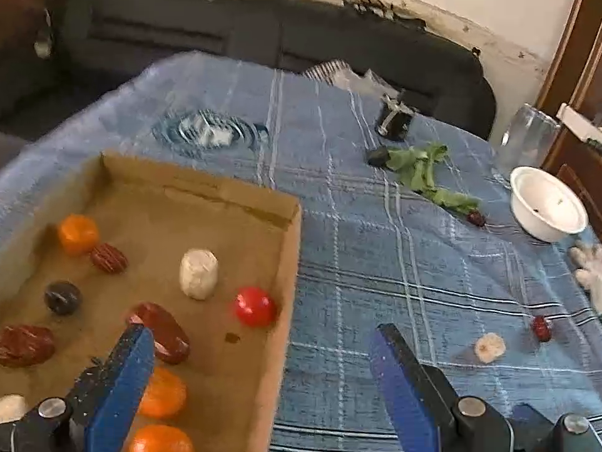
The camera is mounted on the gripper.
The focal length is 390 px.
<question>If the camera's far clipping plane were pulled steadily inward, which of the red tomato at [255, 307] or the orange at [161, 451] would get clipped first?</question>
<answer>The red tomato.</answer>
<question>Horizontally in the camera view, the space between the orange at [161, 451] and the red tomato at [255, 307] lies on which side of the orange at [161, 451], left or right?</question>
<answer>Right.</answer>
